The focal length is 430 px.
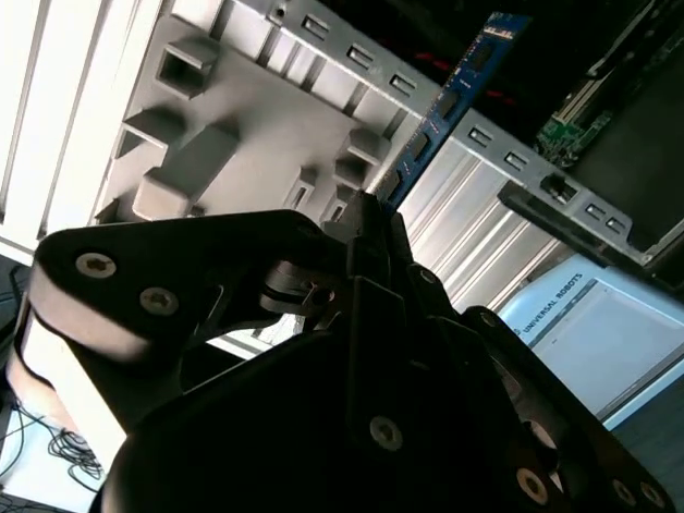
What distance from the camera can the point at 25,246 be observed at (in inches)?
17.09

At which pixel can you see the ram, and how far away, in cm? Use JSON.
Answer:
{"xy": [453, 94], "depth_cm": 15.5}

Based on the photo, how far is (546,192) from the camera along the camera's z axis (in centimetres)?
21.5

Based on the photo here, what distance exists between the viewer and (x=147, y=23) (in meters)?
0.327

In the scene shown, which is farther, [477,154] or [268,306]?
[477,154]

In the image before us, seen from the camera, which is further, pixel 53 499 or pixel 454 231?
pixel 53 499

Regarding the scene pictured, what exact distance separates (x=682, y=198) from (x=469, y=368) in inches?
9.86

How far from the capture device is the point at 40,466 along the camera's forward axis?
176.5cm

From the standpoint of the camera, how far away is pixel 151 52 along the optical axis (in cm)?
33.4

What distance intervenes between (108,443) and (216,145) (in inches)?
11.72

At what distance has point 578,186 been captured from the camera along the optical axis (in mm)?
213

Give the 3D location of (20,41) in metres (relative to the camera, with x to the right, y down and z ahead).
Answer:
(-0.253, -0.169, 0.335)

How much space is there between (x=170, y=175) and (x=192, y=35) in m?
0.143

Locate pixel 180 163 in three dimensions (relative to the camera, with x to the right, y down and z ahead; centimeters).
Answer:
(-10.3, -5.9, 27.4)

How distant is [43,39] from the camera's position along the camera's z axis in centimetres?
33.4

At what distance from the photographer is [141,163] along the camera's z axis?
378 mm

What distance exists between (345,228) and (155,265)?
7.3 centimetres

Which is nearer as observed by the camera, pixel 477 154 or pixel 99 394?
pixel 99 394
